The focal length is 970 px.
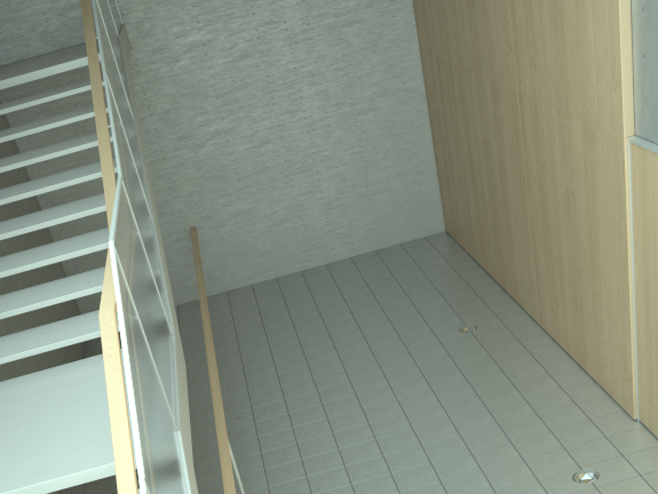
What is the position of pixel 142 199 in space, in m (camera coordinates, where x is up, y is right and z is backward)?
(0.31, -1.34, -7.52)

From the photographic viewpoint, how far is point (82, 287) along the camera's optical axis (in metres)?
7.30

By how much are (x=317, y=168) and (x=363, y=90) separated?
98 cm

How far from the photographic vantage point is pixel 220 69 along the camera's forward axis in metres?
12.3

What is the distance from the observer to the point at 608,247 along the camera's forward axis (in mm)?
7523

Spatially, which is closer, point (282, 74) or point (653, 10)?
point (653, 10)

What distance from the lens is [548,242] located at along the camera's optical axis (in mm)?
8928

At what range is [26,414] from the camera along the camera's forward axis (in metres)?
6.07

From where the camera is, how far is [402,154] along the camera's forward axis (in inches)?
506

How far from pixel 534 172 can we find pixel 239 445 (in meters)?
3.40

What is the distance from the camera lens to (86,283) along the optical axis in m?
7.39

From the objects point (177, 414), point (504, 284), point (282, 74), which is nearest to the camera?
point (177, 414)

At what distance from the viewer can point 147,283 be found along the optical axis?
599 centimetres

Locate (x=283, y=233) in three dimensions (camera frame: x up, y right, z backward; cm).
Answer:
(14, -56, -1285)

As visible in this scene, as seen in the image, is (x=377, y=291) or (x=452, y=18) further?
(x=377, y=291)

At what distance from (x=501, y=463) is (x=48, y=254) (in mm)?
3767

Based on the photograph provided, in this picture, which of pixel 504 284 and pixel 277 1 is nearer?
pixel 504 284

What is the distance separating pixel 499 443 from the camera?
7.64m

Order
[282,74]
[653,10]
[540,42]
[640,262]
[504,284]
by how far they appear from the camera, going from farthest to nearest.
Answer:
[282,74] → [504,284] → [540,42] → [640,262] → [653,10]

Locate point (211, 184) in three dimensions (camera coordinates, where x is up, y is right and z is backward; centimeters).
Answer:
(68, -140, -1258)

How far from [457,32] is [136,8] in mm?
3583

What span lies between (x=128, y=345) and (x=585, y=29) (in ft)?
14.2

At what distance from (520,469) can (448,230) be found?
6051 millimetres
